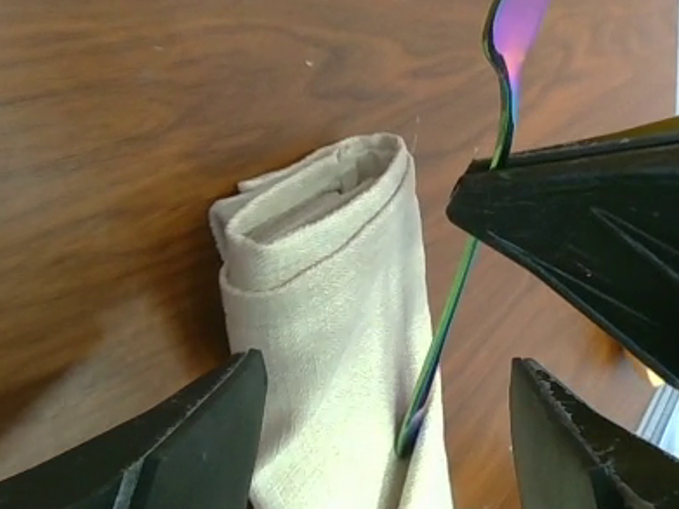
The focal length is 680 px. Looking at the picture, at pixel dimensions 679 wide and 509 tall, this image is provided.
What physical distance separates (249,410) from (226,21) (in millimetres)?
104

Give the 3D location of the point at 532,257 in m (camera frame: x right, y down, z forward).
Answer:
(0.050, 0.001, 0.173)

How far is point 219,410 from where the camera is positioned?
0.383ft

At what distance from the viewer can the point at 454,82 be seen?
283mm

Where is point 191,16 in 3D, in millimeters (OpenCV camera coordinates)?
(-36, -59, 175)

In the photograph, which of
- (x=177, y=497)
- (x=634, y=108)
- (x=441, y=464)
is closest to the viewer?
(x=177, y=497)

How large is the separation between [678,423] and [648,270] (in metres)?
0.766

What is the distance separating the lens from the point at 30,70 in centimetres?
14.5

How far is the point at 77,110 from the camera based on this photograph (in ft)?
0.503

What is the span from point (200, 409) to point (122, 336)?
6.4 cm

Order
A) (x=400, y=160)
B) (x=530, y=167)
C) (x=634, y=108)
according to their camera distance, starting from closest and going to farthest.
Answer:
(x=530, y=167)
(x=400, y=160)
(x=634, y=108)

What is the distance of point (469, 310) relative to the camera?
0.314 metres

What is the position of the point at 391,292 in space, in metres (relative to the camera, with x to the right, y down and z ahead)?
(0.017, 0.012, 0.214)

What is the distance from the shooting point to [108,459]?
0.091m

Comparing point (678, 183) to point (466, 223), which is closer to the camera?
point (678, 183)

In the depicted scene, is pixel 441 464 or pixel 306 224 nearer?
pixel 306 224

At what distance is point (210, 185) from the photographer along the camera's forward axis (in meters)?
0.185

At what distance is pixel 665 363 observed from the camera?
16.4 cm

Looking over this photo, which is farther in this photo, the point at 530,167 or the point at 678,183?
the point at 530,167

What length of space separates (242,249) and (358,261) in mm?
39

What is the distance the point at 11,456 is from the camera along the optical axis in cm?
14.9

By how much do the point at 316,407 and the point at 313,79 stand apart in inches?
3.92

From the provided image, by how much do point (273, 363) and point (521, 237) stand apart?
2.83 inches
